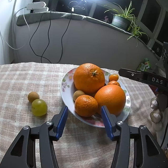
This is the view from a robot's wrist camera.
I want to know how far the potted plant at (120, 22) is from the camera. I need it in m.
0.451 meters.
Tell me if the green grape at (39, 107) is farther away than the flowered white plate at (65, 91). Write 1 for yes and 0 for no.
0
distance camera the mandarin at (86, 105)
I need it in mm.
122 millimeters.
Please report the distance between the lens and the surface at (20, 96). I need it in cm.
15.1 centimeters.
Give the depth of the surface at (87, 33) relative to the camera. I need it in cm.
45.2 centimeters.
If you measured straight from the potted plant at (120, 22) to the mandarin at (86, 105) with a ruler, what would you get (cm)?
67.3 centimeters.
